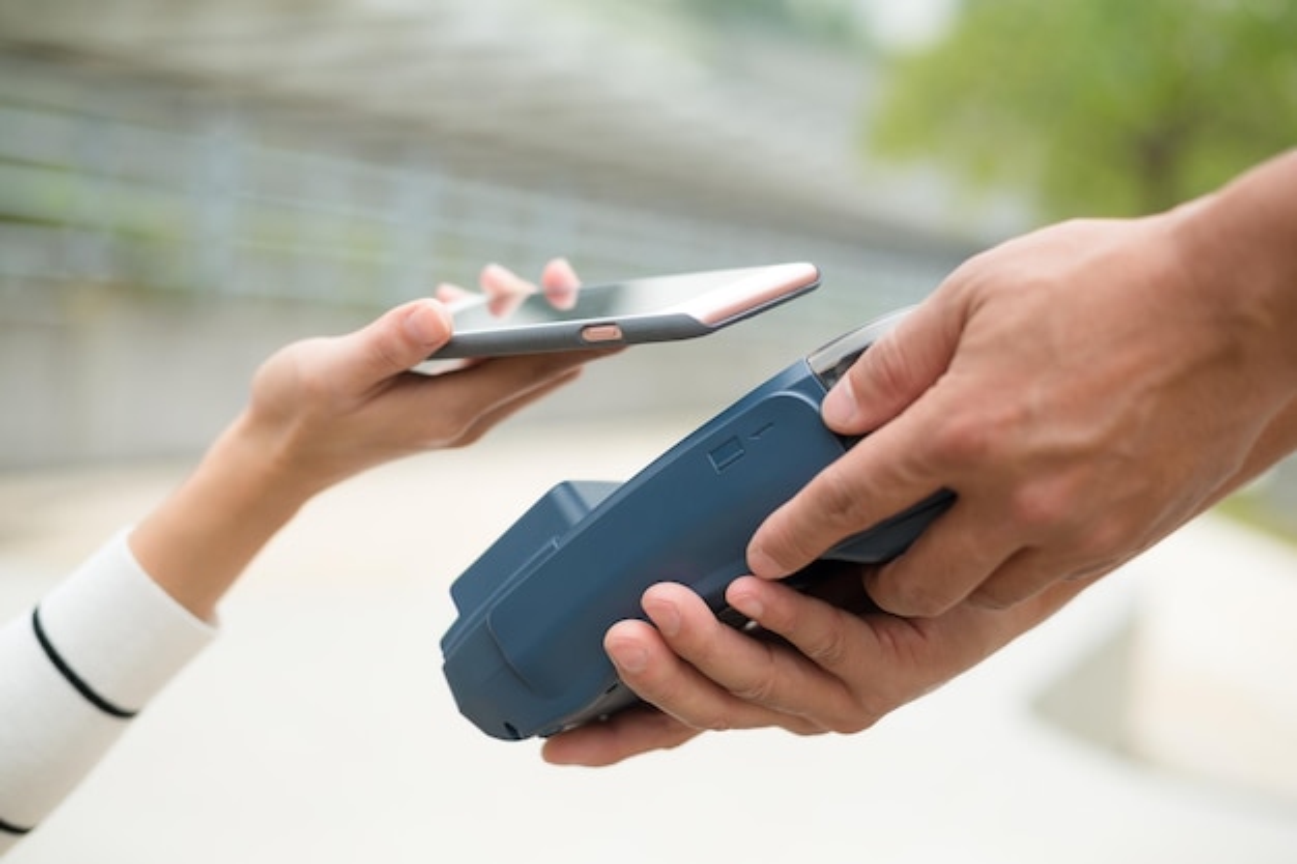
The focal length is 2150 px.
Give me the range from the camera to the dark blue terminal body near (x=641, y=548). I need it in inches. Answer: 26 in
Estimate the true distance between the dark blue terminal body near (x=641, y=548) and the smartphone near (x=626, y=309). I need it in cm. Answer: 10 cm
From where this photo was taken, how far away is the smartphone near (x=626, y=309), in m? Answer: 0.74 m
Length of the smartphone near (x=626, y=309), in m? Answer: 0.13 m
